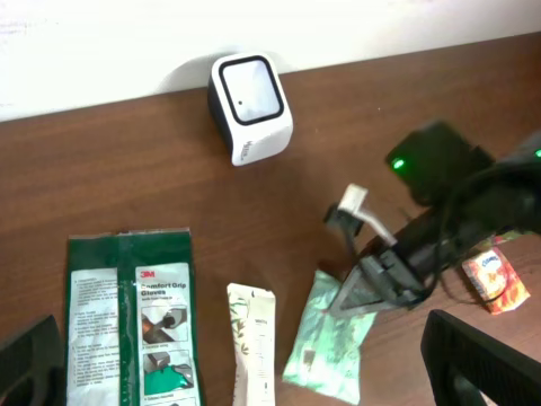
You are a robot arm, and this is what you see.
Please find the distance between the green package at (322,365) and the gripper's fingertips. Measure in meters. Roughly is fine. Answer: 0.38 meters
